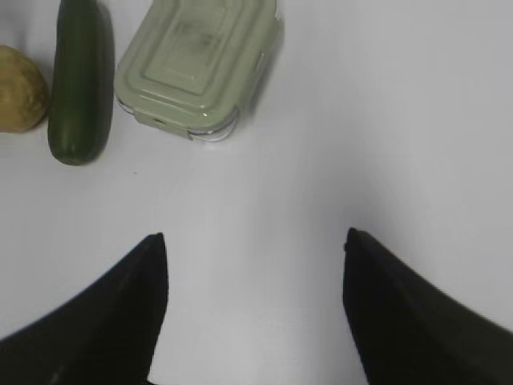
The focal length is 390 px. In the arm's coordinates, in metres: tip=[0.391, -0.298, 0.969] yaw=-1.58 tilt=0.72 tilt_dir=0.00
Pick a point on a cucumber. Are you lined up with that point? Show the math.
Cucumber: pixel (81, 104)
Spot straight below the gripper: (252, 283)
Offset right in the image ~ -0.144 m
Offset up in the image ~ 0.149 m
Image right, in the arm's axes = (cos(yaw), sin(yaw)) = (cos(-1.58), sin(-1.58)) = (-0.009, -1.000)
Image up, in the arm's axes = (-sin(yaw), cos(yaw)) = (1.000, -0.009)
Move = offset right * image right + offset up * image up = -0.144 * (-0.009, -1.000) + 0.149 * (1.000, -0.009) = (0.150, 0.143) m
Goal = tip + move = (0.391, -0.298) + (0.150, 0.143) = (0.541, -0.155) m
Distance to move = sqrt(0.150**2 + 0.143**2) = 0.207 m
Lined up (within 0.02 m)? 0.207 >= 0.02, so no
